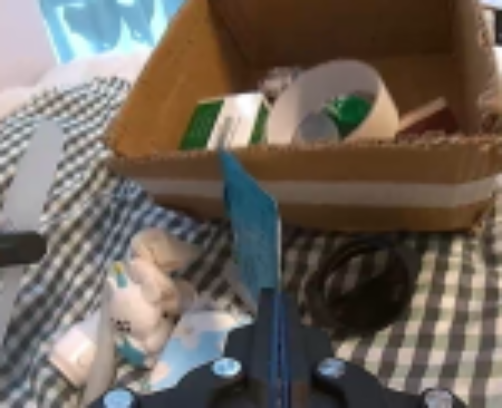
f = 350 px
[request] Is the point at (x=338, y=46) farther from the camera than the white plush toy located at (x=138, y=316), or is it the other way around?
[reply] The point at (x=338, y=46)
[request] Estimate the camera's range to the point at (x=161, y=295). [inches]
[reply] 8.9 inches
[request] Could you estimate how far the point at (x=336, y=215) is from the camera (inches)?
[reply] 9.4 inches
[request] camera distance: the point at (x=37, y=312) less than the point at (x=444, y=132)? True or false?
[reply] False
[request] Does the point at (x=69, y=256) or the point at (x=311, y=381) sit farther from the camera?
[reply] The point at (x=69, y=256)
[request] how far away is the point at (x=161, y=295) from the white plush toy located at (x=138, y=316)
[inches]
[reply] 0.9 inches
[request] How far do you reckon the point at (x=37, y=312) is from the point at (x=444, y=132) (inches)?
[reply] 14.5 inches
